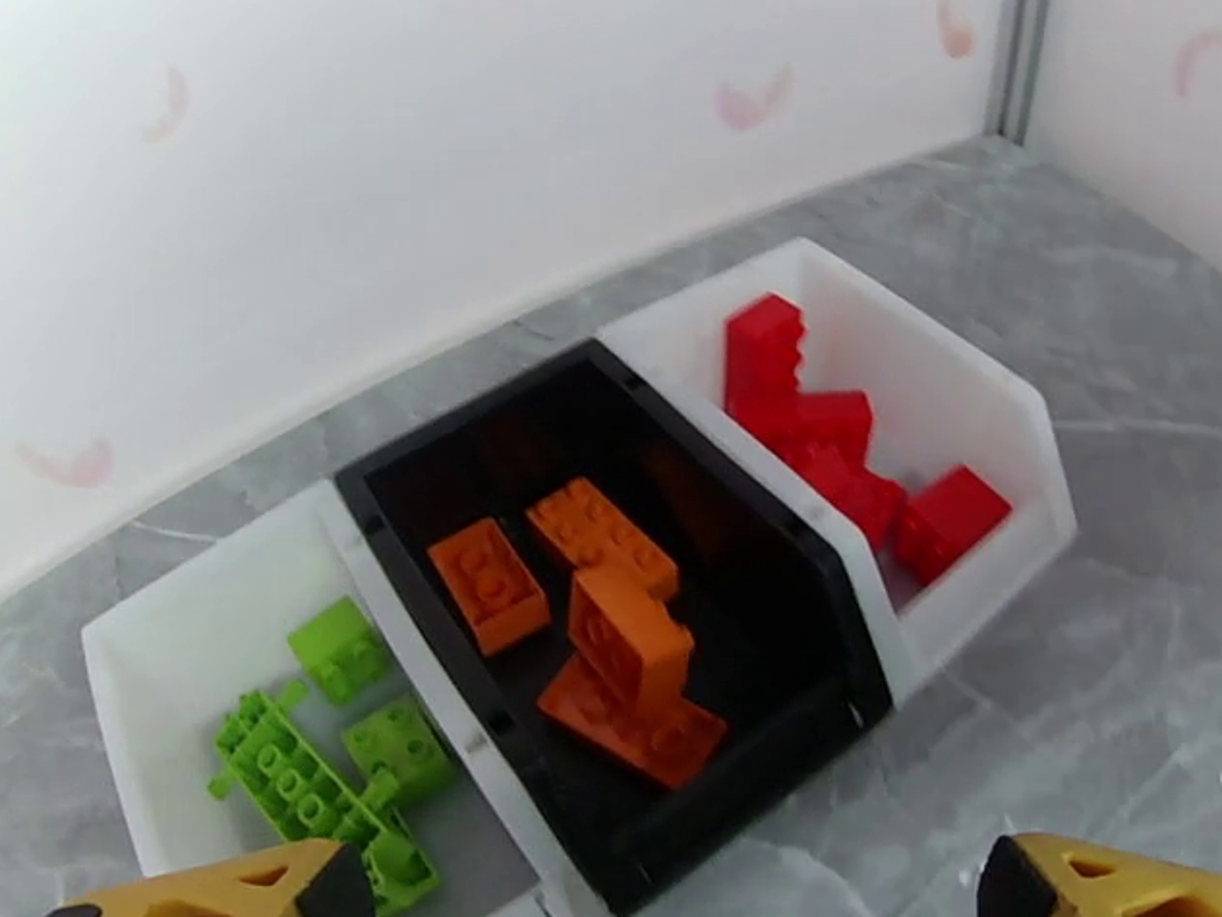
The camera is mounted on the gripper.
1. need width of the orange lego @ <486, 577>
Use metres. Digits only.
0.031
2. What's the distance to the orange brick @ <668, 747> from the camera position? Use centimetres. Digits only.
28.1
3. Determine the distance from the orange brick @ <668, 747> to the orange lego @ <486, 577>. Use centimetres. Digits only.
9.9
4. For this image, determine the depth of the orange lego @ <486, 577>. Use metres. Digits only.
0.315
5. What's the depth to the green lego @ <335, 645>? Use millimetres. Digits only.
287
